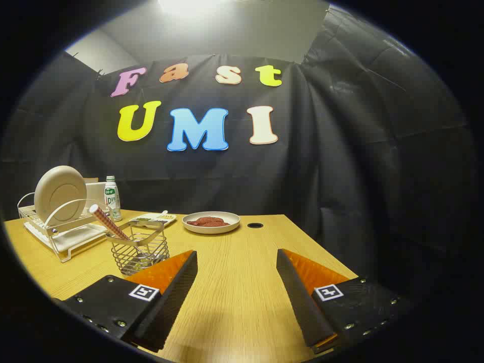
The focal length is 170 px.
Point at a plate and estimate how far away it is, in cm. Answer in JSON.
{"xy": [230, 218], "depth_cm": 57.6}
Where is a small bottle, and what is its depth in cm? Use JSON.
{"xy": [112, 195], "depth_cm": 50.8}
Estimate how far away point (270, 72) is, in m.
0.920
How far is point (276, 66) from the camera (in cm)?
92.6
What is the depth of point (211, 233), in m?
0.447
